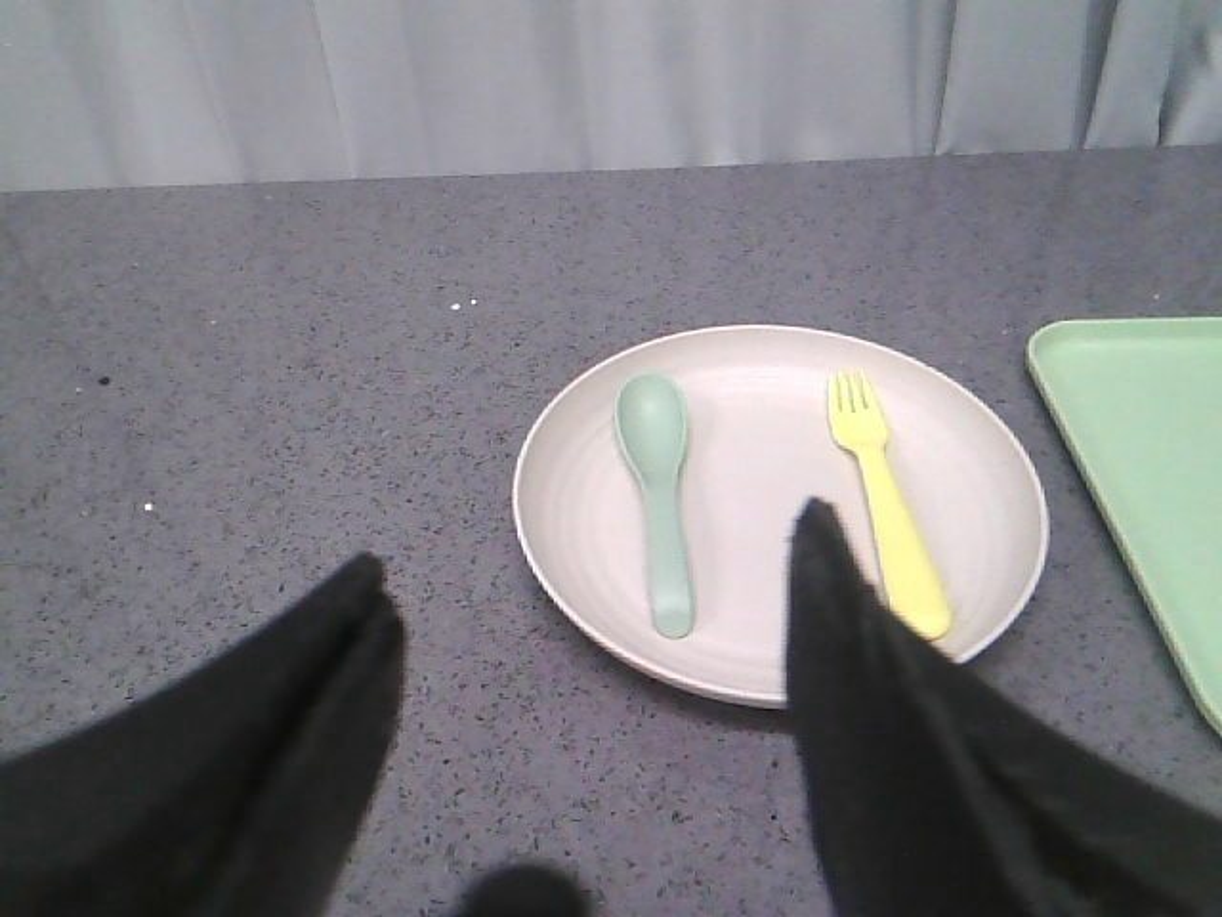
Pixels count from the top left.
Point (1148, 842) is 24.9 centimetres above the table.
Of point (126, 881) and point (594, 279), point (126, 881) is higher.
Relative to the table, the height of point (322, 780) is 23.3 centimetres.
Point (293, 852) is 23.2 centimetres above the table.
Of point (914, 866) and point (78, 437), point (78, 437) is lower.
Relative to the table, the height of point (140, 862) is 25.1 centimetres.
